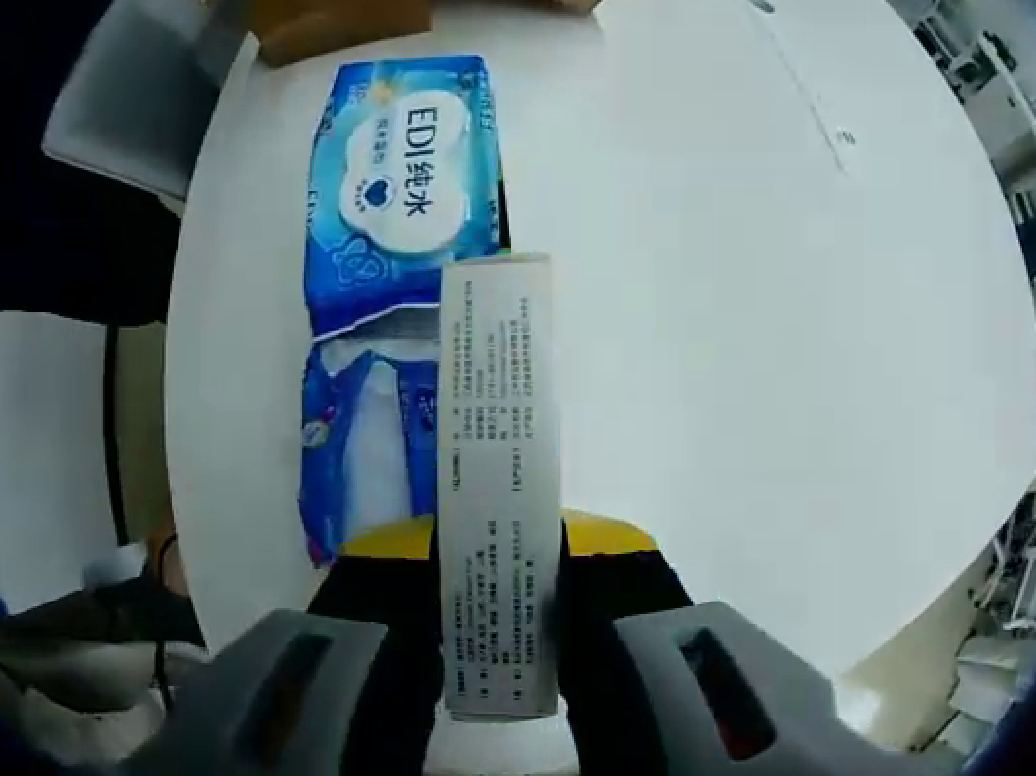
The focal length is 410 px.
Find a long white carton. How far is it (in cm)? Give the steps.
Pixel: (498, 400)
Opposite edges: (439, 487), (558, 487)
Span in pixels = 558 − 439 = 119 px
Real span ≈ 2.7 cm
Depth = focal length × real span ÷ span in pixels = 410 × 2.7 ÷ 119 = 9.3 cm
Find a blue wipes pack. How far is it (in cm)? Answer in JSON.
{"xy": [406, 149], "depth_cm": 21.3}
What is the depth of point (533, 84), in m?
0.26
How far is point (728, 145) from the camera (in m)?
0.25
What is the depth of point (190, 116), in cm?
27.5
